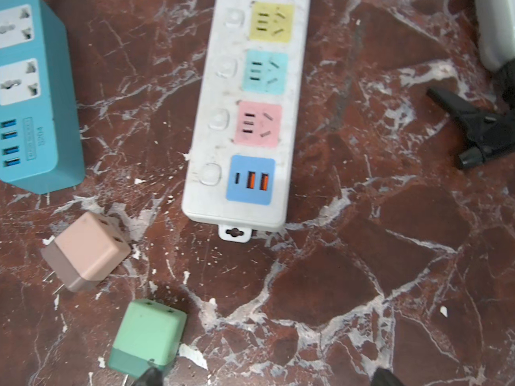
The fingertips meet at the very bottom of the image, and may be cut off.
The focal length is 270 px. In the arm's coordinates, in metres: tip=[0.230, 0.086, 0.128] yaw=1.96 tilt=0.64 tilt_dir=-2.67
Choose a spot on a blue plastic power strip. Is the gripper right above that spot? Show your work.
Blue plastic power strip: pixel (38, 145)
Going straight down, the gripper lands at: (269, 322)
Gap right in the picture ≈ -0.180 m
Gap up in the picture ≈ 0.130 m
Picture right, in the arm's axes = (cos(yaw), sin(yaw)) = (cos(1.96), sin(1.96)) = (-0.379, 0.925)
Picture up, in the arm's axes = (-sin(yaw), cos(yaw)) = (-0.925, -0.379)
Move = gap right * picture right + gap up * picture up = -0.180 * (-0.379, 0.925) + 0.130 * (-0.925, -0.379) = (-0.052, -0.216) m
New position = tip + move = (0.230, 0.086) + (-0.052, -0.216) = (0.178, -0.130) m
Distance to move = sqrt((-0.052)^2 + (-0.216)^2) = 0.222 m
Lined up (within 0.02 m)? 0.222 >= 0.02, so no
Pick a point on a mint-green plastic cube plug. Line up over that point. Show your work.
Mint-green plastic cube plug: pixel (145, 344)
Going straight down, the gripper lands at: (269, 322)
Gap right in the picture ≈ -0.087 m
Gap up in the picture ≈ -0.010 m
Picture right, in the arm's axes = (cos(yaw), sin(yaw)) = (cos(1.96), sin(1.96)) = (-0.379, 0.925)
Picture up, in the arm's axes = (-sin(yaw), cos(yaw)) = (-0.925, -0.379)
Move = gap right * picture right + gap up * picture up = -0.087 * (-0.379, 0.925) + (-0.010) * (-0.925, -0.379) = (0.042, -0.077) m
New position = tip + move = (0.230, 0.086) + (0.042, -0.077) = (0.272, 0.009) m
Distance to move = sqrt(0.042^2 + (-0.077)^2) = 0.088 m
Lined up before the move (within 0.02 m)? 0.088 >= 0.02, so no
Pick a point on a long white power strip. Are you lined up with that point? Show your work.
Long white power strip: pixel (246, 122)
Going straight down, the gripper lands at: (269, 322)
Gap right in the picture ≈ -0.017 m
Gap up in the picture ≈ 0.145 m
Picture right, in the arm's axes = (cos(yaw), sin(yaw)) = (cos(1.96), sin(1.96)) = (-0.379, 0.925)
Picture up, in the arm's axes = (-sin(yaw), cos(yaw)) = (-0.925, -0.379)
Move = gap right * picture right + gap up * picture up = -0.017 * (-0.379, 0.925) + 0.145 * (-0.925, -0.379) = (-0.128, -0.071) m
New position = tip + move = (0.230, 0.086) + (-0.128, -0.071) = (0.102, 0.015) m
Distance to move = sqrt((-0.128)^2 + (-0.071)^2) = 0.146 m
Lined up (within 0.02 m)? 0.146 >= 0.02, so no
